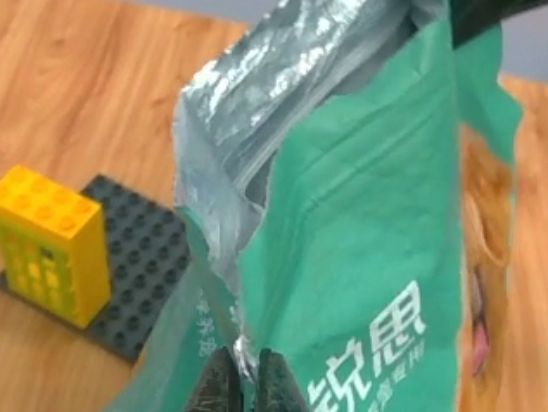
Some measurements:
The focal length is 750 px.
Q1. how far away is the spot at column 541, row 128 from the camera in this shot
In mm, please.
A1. 738

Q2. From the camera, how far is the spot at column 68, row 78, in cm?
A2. 69.2

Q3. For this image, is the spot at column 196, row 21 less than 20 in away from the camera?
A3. No.

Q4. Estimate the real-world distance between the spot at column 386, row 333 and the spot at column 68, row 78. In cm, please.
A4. 57.2

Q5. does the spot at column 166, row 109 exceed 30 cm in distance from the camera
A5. Yes.

